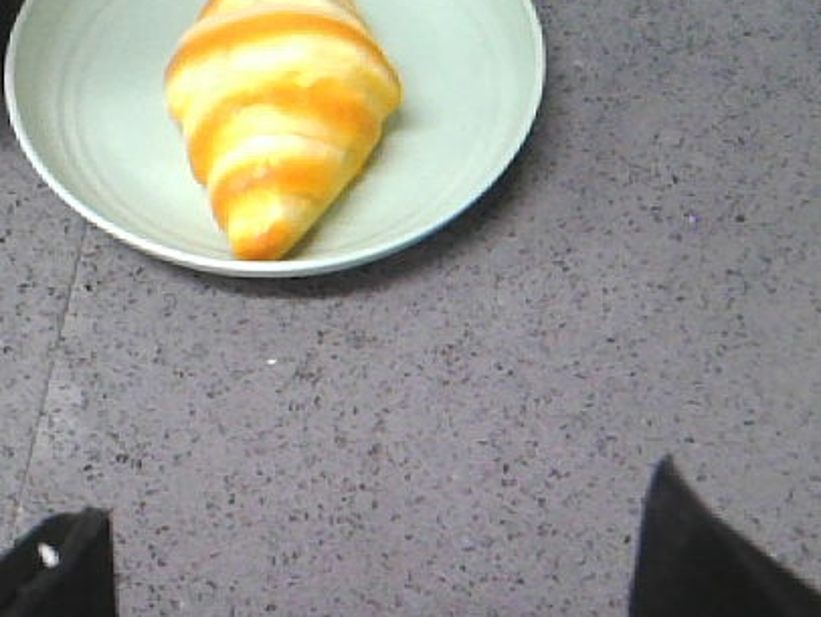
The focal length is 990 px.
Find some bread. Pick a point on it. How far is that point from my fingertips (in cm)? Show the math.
Where the fingertips would meet: pixel (375, 579), depth ≈ 11.7 cm
Bread: pixel (282, 85), depth ≈ 33.0 cm
Forward = object depth − fingertip depth = 33.0 − 11.7 = 21.3 cm
Right of the fingertips ≈ -2.5 cm
Down from the fingertips ≈ -10.5 cm
Total distance = √(forward² + right² + down²) = √(21.3² + (-2.5)² + (-10.5)²) = 23.9 cm
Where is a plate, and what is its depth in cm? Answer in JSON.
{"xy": [102, 21], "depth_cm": 39.5}
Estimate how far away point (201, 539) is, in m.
0.302
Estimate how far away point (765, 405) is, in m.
0.323
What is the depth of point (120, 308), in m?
0.344
